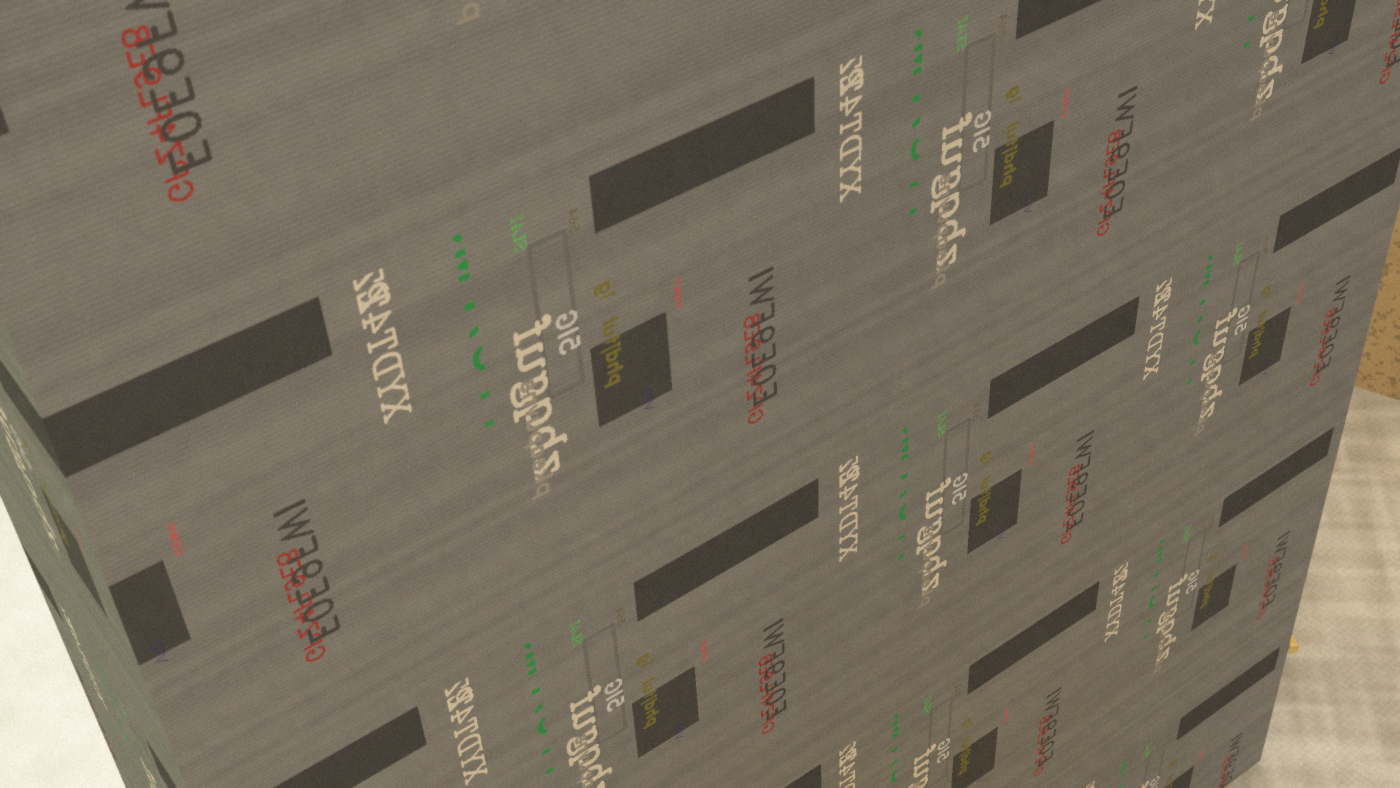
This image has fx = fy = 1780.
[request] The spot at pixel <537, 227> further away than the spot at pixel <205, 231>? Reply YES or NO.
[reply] YES
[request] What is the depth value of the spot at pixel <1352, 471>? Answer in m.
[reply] 0.453 m
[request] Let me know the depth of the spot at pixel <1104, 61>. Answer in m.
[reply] 0.221 m
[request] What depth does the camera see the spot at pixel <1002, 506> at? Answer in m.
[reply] 0.262 m
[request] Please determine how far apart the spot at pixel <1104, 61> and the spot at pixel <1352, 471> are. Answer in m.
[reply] 0.266 m
